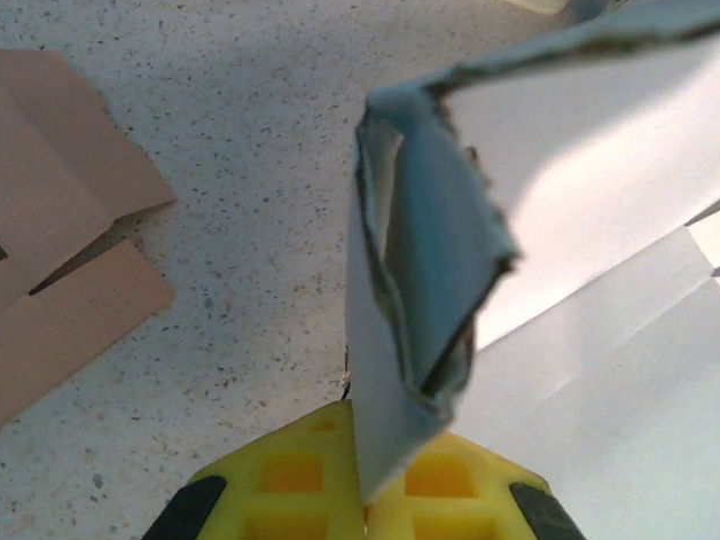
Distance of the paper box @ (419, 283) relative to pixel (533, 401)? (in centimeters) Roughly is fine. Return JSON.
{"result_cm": 14}
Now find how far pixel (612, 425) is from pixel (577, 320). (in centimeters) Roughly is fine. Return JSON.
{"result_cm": 4}
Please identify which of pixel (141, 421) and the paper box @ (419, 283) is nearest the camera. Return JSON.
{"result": "paper box @ (419, 283)"}
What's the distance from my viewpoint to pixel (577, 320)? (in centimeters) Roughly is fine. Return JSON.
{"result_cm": 18}
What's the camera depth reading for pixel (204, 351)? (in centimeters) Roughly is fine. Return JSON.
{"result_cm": 21}
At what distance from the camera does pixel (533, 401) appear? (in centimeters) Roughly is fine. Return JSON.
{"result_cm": 17}
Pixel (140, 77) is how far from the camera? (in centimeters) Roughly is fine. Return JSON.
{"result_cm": 24}
